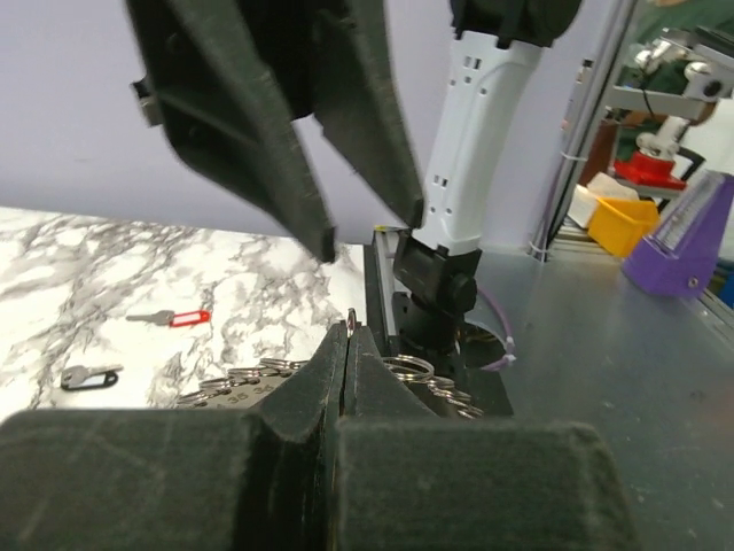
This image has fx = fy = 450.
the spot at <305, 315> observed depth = 57.4 cm.
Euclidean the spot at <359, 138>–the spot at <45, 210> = 80.8 cm.
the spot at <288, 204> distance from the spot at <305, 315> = 45.2 cm.
